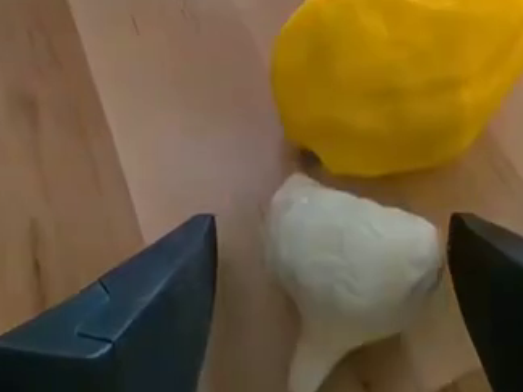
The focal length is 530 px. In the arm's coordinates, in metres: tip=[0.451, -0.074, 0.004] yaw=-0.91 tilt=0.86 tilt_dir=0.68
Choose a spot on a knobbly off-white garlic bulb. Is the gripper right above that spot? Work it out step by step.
Knobbly off-white garlic bulb: at (352, 265)
Where the gripper would land: (344, 236)
Error right in the image ≈ 0.000 m
Error up in the image ≈ -0.010 m
Image right, in the arm's axes = (cos(yaw), sin(yaw)) = (cos(-0.91), sin(-0.91)) = (0.614, -0.790)
Image up, in the arm's axes = (-sin(yaw), cos(yaw)) = (0.790, 0.614)
Move = error right * image right + error up * image up = 0.000 * (0.614, -0.790) + (-0.010) * (0.790, 0.614) = (-0.008, -0.006) m
Goal = tip + move = (0.451, -0.074) + (-0.008, -0.006) = (0.443, -0.080) m
Length of the move = sqrt((-0.008)^2 + (-0.006)^2) = 0.010 m
Lined up (within 0.02 m)? 0.010 < 0.02, so yes
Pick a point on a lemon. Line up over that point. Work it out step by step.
Lemon: at (420, 29)
Where the gripper would land: (344, 236)
Error right in the image ≈ 0.012 m
Error up in the image ≈ 0.027 m
Image right, in the arm's axes = (cos(yaw), sin(yaw)) = (cos(-0.91), sin(-0.91)) = (0.614, -0.790)
Image up, in the arm's axes = (-sin(yaw), cos(yaw)) = (0.790, 0.614)
Move = error right * image right + error up * image up = 0.012 * (0.614, -0.790) + 0.027 * (0.790, 0.614) = (0.029, 0.007) m
Goal = tip + move = (0.451, -0.074) + (0.029, 0.007) = (0.480, -0.067) m
Length of the move = sqrt(0.029^2 + 0.007^2) = 0.030 m
Lined up before moving (within 0.02 m)? 0.030 >= 0.02, so no
